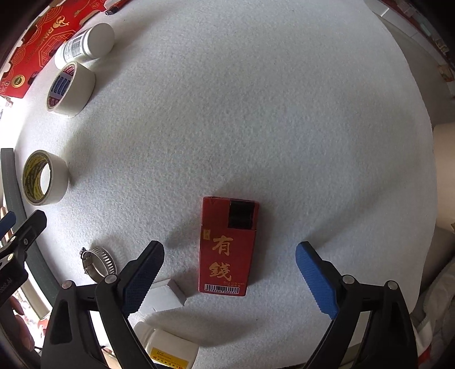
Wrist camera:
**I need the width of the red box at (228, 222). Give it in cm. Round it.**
I'd put it at 3 centimeters.

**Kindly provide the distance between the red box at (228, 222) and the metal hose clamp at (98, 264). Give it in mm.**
131 millimeters

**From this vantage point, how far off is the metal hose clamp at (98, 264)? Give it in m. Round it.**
Depth: 0.12 meters.

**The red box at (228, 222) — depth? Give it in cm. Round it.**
That's 10 centimeters.

